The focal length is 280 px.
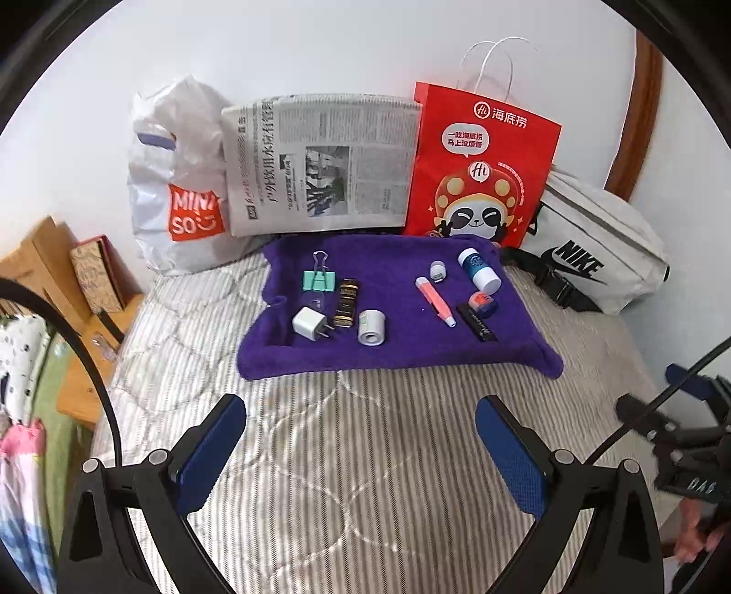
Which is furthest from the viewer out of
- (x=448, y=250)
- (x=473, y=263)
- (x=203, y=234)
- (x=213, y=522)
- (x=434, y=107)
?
(x=448, y=250)

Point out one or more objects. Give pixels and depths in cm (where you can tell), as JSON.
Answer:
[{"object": "white roll", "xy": [371, 327], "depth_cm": 31.1}, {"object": "blue-and-white bottle", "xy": [479, 271], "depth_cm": 38.3}, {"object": "striped bedcover", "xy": [366, 457], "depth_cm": 24.5}, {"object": "purple towel", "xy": [402, 341]}]

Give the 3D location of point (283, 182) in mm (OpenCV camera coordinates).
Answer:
(-106, -184, 341)

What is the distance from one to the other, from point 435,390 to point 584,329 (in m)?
0.315

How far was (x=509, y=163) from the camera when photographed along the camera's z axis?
34.0 cm

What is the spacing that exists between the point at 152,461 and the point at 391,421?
240 mm

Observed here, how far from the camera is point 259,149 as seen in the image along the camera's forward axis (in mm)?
311

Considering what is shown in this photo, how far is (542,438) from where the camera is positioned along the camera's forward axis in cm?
25.2

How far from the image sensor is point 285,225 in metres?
0.346

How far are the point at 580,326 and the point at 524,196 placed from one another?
0.239 metres

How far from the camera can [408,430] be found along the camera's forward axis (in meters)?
0.265

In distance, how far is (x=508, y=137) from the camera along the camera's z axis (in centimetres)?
30.8

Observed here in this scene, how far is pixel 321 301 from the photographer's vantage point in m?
0.367

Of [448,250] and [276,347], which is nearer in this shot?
[276,347]

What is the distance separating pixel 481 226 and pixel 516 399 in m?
0.285

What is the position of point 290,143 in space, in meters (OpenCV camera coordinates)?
(-0.095, -0.236, 0.319)

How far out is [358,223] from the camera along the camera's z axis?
0.404m

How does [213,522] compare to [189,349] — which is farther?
[189,349]
